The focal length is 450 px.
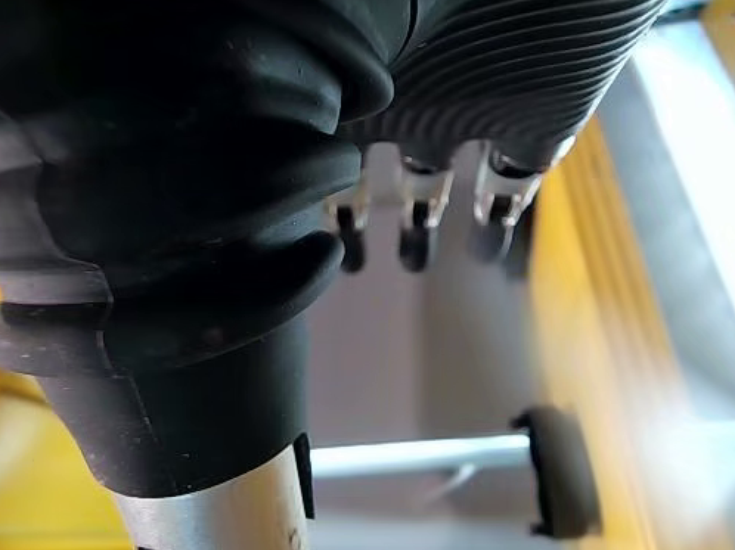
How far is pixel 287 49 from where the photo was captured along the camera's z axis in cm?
5.9

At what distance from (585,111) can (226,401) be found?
0.110m

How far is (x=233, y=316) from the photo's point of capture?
63 mm

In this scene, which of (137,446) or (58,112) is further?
(137,446)

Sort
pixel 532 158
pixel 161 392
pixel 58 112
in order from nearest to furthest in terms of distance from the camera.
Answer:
pixel 58 112 → pixel 161 392 → pixel 532 158

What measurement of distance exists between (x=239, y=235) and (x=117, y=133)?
18 millimetres

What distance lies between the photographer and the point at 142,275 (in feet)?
0.196

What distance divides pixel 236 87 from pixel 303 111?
0.036 feet

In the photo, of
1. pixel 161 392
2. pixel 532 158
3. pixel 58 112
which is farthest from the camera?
pixel 532 158

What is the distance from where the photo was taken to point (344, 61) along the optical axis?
67mm

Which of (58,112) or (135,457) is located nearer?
(58,112)

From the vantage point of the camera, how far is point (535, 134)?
5.03 inches

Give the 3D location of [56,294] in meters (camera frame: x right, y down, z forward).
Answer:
(-0.044, 0.003, 0.061)

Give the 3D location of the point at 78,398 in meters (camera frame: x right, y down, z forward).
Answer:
(-0.046, 0.020, 0.068)

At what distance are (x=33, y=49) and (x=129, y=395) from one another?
4.8 cm

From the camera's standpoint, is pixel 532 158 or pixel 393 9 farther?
pixel 532 158

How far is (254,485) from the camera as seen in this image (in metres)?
0.084

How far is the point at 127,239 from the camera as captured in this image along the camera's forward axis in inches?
2.11

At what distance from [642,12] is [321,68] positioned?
0.210 ft

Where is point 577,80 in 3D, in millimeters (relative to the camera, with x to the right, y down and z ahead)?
(46, -43, 104)

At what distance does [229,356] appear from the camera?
2.77 inches

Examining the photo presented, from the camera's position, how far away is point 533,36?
3.62 inches

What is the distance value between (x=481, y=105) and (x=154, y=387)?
0.097 m
